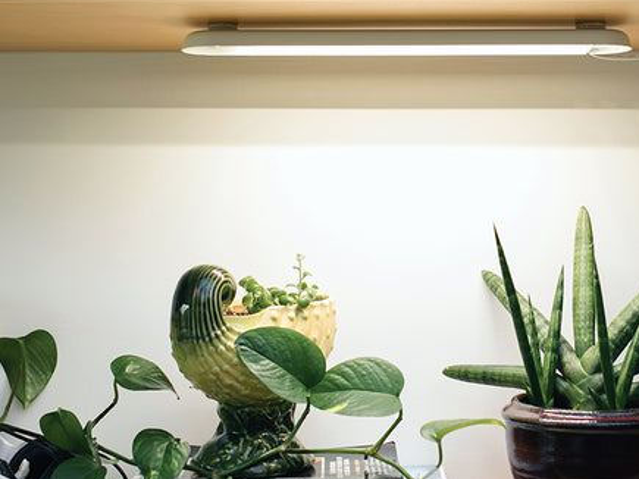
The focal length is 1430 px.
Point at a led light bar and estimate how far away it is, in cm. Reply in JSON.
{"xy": [406, 41], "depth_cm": 129.2}
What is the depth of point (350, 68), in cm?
144.3
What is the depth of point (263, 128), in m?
1.444
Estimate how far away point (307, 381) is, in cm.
120.8
